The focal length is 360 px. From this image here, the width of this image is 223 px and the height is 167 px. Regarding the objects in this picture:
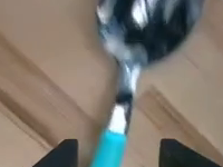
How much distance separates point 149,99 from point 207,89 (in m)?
0.026

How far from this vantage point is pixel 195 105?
16.3 centimetres

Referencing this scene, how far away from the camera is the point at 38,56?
14.6 centimetres

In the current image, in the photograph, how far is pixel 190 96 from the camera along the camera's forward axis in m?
0.161

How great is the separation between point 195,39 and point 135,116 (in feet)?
0.136

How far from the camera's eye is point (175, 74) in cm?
15.7

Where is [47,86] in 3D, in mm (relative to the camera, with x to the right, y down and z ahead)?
(-27, 1, 150)

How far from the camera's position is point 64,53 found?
0.482 feet

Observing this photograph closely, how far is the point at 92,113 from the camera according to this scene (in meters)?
0.157

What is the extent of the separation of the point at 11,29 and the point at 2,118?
0.038 metres

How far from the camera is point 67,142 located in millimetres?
102

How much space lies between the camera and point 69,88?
0.152 metres

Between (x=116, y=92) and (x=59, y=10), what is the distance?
42 mm

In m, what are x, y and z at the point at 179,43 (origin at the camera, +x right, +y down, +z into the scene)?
(0.026, -0.015, 0.144)

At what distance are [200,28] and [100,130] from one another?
0.060 meters

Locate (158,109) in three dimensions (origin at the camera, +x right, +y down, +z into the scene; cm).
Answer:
(2.1, 1.2, 16.1)

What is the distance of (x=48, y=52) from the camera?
0.479 ft
